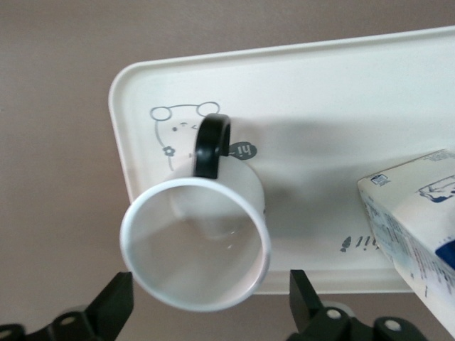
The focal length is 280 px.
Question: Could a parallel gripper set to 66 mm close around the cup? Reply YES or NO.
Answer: NO

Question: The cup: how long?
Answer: roughly 123 mm

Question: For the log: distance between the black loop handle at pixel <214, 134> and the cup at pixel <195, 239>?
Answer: roughly 119 mm

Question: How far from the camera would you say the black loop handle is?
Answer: roughly 167 mm

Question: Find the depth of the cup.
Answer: roughly 250 mm

